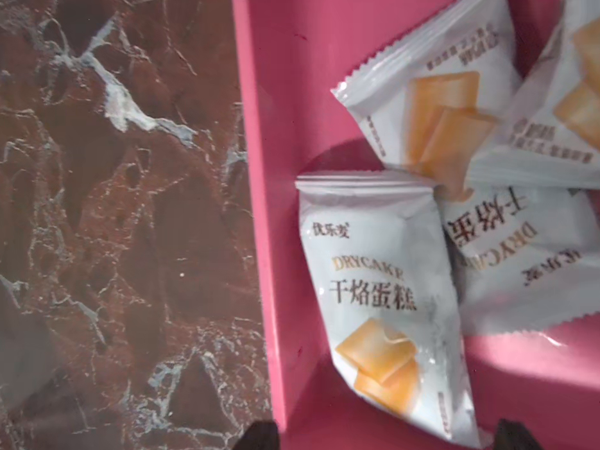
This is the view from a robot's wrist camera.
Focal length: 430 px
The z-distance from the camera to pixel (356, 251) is 12.8 centimetres.
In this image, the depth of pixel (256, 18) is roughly 12.8 centimetres.
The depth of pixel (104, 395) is 28.8 centimetres.
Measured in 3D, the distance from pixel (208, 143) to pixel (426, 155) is 12.0 centimetres.
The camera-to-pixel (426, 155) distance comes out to 11.3 centimetres.
